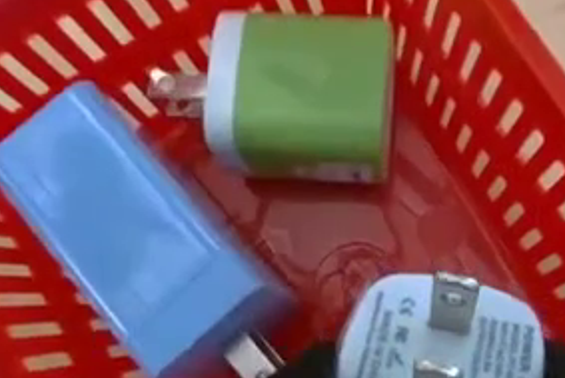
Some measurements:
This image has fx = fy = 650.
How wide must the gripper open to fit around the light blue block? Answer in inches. About 1.0 inches
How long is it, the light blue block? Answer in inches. About 2.3 inches
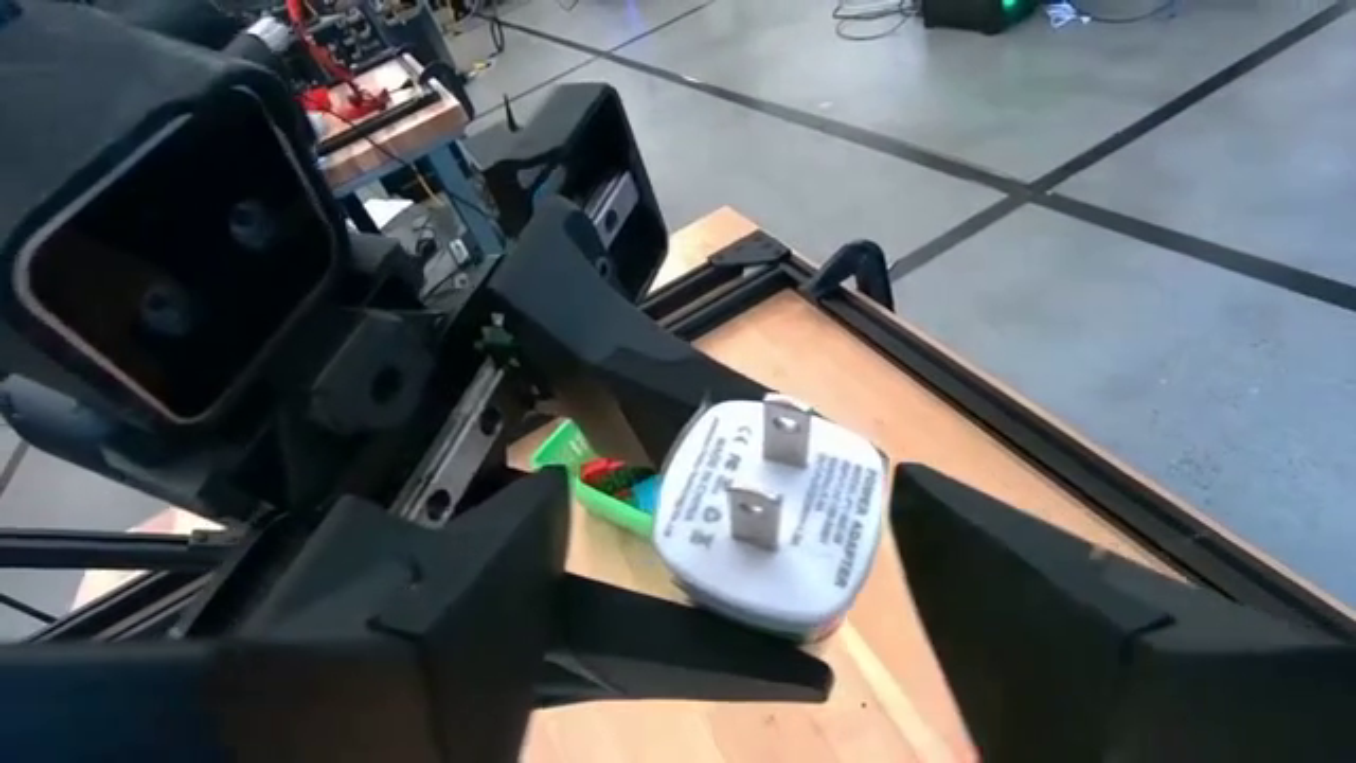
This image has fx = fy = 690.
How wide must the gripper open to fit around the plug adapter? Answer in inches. About 1.2 inches
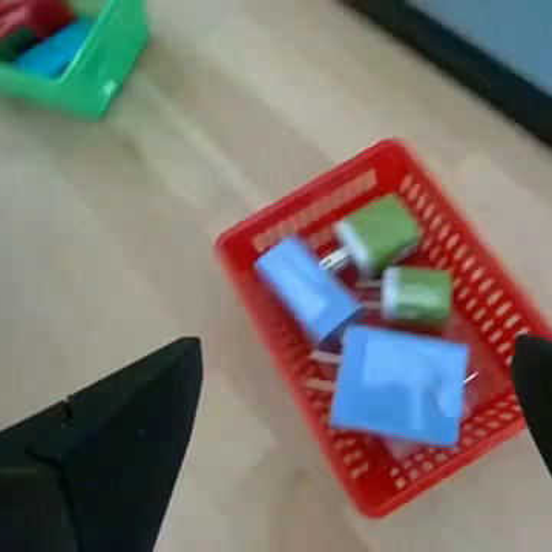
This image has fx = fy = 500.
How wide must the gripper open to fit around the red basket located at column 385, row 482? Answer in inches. About 4.4 inches
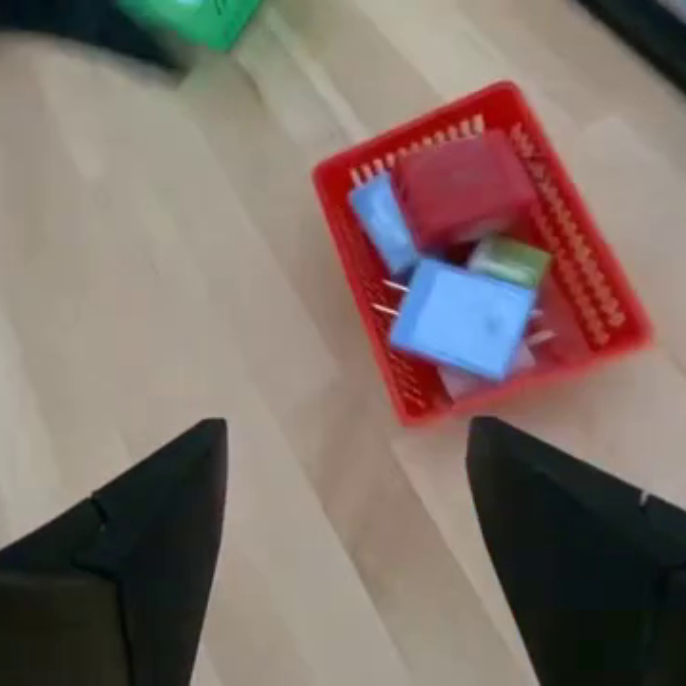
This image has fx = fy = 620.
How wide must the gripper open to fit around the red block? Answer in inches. About 2.3 inches
